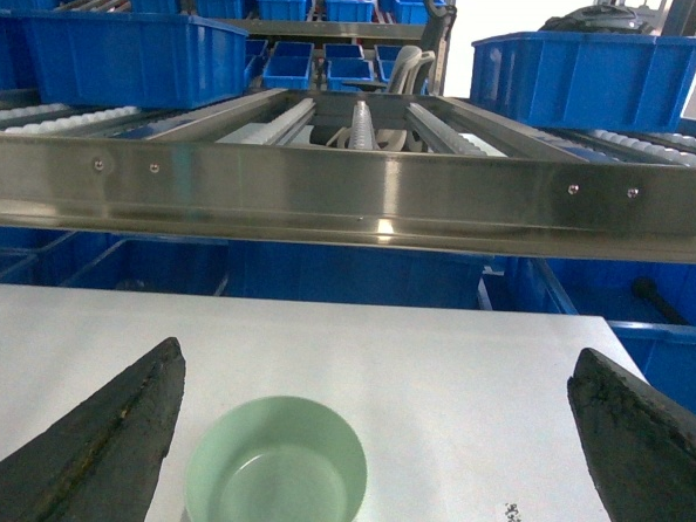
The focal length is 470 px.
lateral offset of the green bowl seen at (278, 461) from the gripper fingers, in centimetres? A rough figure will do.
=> 6 cm to the left
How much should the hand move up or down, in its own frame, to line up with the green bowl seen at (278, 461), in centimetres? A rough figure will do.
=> 25 cm down
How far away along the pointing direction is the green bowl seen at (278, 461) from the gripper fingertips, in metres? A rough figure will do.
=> approximately 0.16 m
